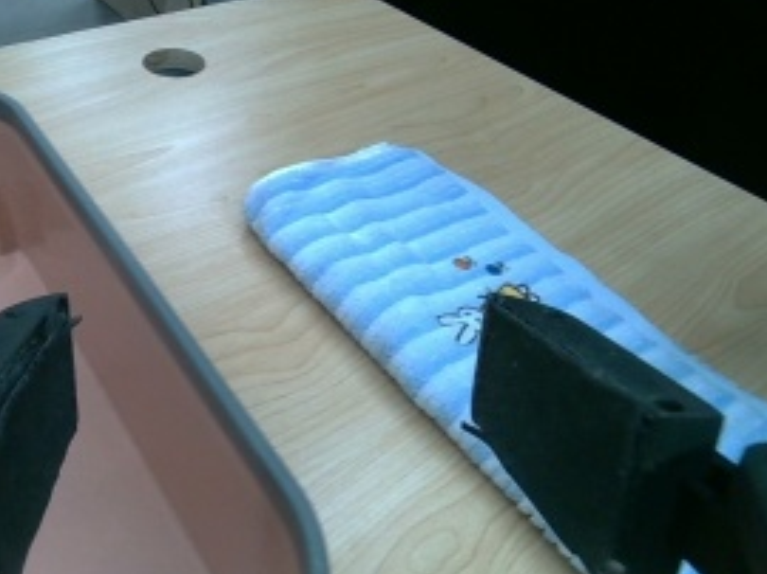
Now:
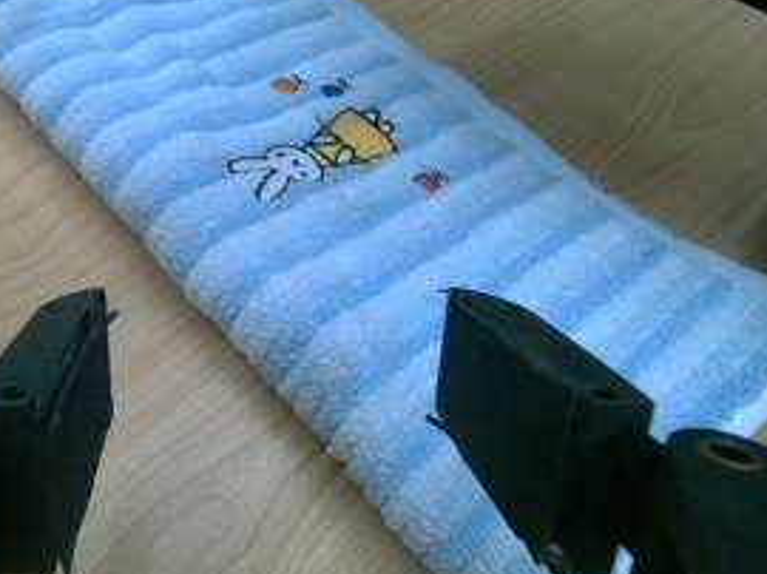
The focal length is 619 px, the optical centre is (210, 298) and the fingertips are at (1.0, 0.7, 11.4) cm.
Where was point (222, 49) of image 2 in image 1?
[417, 235]
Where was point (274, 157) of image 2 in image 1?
[463, 315]
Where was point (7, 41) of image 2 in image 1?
[278, 221]
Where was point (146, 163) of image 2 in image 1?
[388, 315]
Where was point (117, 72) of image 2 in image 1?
[355, 249]
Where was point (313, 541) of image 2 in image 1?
[511, 560]
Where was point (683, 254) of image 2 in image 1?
[745, 402]
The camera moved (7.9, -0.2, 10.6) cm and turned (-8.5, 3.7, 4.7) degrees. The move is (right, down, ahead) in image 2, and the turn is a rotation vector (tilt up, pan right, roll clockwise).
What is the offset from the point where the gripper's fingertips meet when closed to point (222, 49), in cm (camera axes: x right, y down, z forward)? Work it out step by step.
In image 1: (417, 235)
Lens distortion: small
Without the rotation = (417, 235) rotated by (8.5, -3.7, -4.7) degrees = (369, 127)
Disparity in x = 369 − 222 = 147 px
Pixels from centre = 369 − 210 = 159 px
Depth = (focal length × move right − pixels from centre × move ahead) / disparity = (619 × 7.9 − 159 × 10.6) / 147 = (4890.1 − 1685.4) / 147 = 3204.7 / 147 = 21.8 cm
Right of the camera = (x − centre x) × depth / focal length = (222 − 210) × 21.8 / 619 = 0.4 cm
Down from the camera = (y − centre y) × depth / focal length = (49 − 298) × 21.8 / 619 = -8.8 cm
From the fingertips = (right, down, depth) − fingertips = (0.4, -8.8, 21.8) − (1.0, 0.7, 11.4) = (-0.6, -9.5, 10.4) cm
Between the fingers? no
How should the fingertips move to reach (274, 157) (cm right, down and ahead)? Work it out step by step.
In image 1: (463, 315)
Lens distortion: small
Without the rotation = (463, 315) rotated by (8.5, -3.7, -4.7) degrees = (416, 205)
Disparity in x = 416 − 274 = 142 px
Pixels from centre = 416 − 210 = 206 px
Depth = (focal length × move right − pixels from centre × move ahead) / disparity = (619 × 7.9 − 206 × 10.6) / 142 = (4890.1 − 2183.6) / 142 = 2706.5 / 142 = 19.1 cm
Right of the camera = (x − centre x) × depth / focal length = (274 − 210) × 19.1 / 619 = 2.0 cm
Down from the camera = (y − centre y) × depth / focal length = (157 − 298) × 19.1 / 619 = -4.4 cm
From the fingertips = (right, down, depth) − fingertips = (2.0, -4.4, 19.1) − (1.0, 0.7, 11.4) = (1.0, -5.1, 7.7) cm
Between the fingers? no
